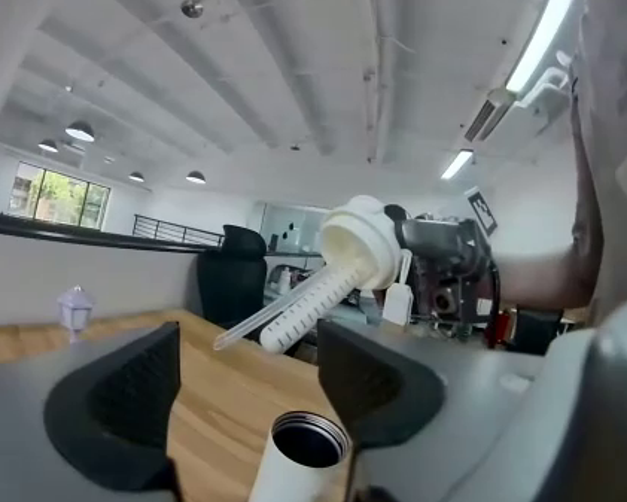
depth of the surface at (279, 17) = 1.83m
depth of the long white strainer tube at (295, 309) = 0.18m
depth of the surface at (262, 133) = 4.83m
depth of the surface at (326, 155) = 5.51m
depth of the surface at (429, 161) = 4.94m
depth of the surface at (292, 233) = 5.74m
